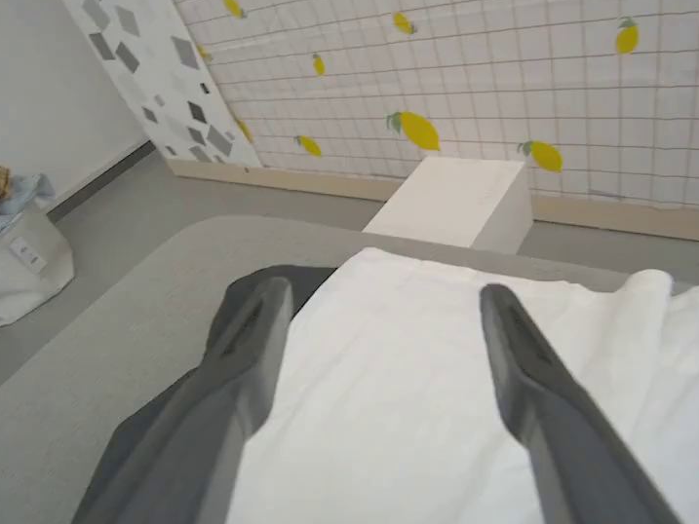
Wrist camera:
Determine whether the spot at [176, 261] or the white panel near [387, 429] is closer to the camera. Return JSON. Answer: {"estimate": "white panel near [387, 429]"}
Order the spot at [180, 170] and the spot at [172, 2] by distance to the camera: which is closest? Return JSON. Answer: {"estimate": "spot at [172, 2]"}
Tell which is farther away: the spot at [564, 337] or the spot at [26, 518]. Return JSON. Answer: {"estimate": "spot at [26, 518]"}
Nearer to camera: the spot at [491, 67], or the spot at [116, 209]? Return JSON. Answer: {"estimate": "spot at [491, 67]"}
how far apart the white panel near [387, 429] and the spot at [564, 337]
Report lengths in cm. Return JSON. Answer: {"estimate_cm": 13.5}
